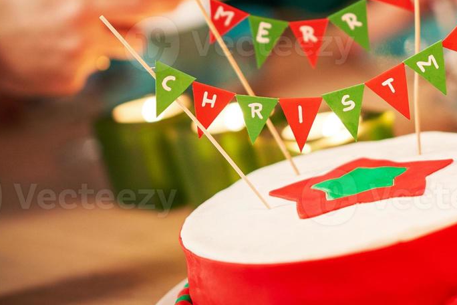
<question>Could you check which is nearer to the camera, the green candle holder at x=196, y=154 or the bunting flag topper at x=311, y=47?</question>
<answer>The bunting flag topper.</answer>
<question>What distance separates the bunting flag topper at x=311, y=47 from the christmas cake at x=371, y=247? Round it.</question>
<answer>17 cm.</answer>
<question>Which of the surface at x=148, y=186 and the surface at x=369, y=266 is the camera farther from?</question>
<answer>The surface at x=148, y=186.</answer>
